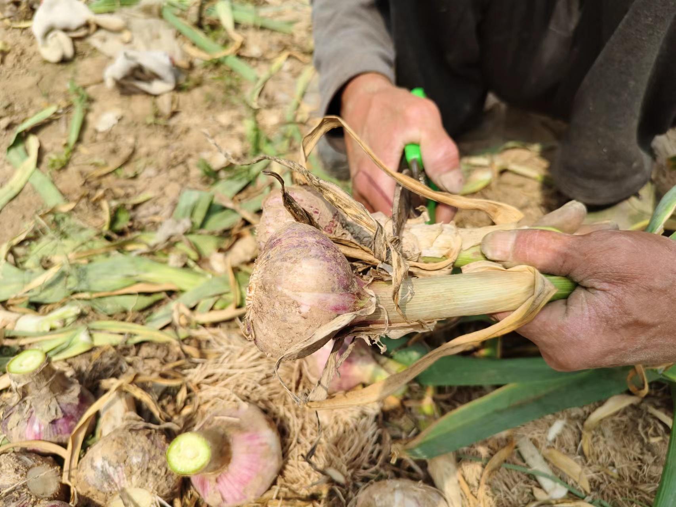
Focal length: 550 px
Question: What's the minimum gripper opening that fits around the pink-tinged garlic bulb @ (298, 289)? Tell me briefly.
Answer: About 6.5 centimetres, judging by the image.

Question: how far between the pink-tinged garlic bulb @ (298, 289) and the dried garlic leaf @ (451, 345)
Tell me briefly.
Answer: Straight line: 10.6 centimetres.

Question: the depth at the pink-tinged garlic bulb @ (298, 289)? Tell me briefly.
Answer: Roughly 26.5 centimetres.

